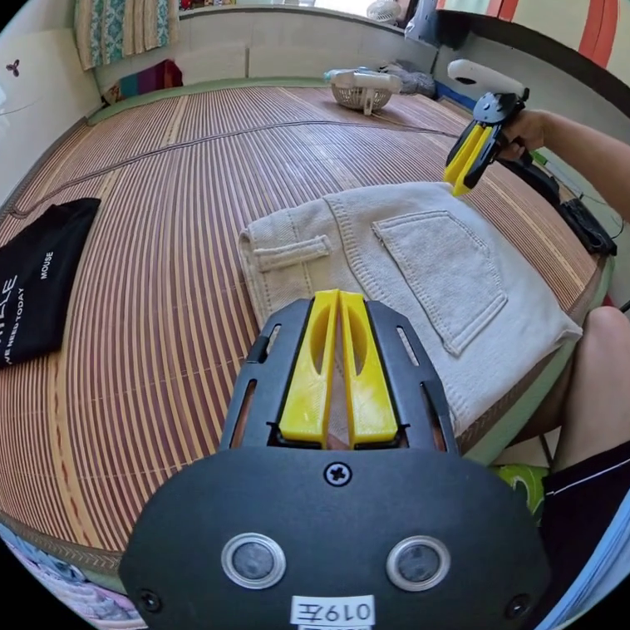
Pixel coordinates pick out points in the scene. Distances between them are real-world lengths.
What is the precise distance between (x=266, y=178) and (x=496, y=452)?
653 mm

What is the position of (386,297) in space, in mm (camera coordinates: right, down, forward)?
(78, -19, 250)

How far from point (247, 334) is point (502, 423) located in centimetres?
39.5

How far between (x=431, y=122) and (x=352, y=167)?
3.013ft

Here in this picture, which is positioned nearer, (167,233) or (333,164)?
(167,233)

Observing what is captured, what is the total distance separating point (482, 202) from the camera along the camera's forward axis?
49.9cm

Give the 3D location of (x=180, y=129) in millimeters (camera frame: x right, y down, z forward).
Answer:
(-492, -636, 587)

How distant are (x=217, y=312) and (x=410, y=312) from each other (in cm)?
23.6

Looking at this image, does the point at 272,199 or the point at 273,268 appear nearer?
the point at 273,268

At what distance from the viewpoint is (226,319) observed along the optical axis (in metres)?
0.286

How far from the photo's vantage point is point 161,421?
0.220 metres

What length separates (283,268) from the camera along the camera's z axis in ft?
0.733

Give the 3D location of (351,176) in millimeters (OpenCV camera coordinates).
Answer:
(78, -303, 455)

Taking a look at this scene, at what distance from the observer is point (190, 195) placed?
1.304ft

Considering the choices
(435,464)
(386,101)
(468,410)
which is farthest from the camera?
(386,101)

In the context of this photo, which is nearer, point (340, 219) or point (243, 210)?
point (340, 219)

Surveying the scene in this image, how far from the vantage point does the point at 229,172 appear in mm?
439

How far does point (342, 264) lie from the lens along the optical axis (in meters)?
0.251

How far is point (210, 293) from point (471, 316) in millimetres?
344

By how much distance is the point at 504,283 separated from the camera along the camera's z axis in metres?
0.293

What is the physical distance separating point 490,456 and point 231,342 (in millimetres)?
411

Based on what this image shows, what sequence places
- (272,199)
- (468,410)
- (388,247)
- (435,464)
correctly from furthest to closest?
1. (272,199)
2. (388,247)
3. (468,410)
4. (435,464)

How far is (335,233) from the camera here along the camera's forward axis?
10.03 inches
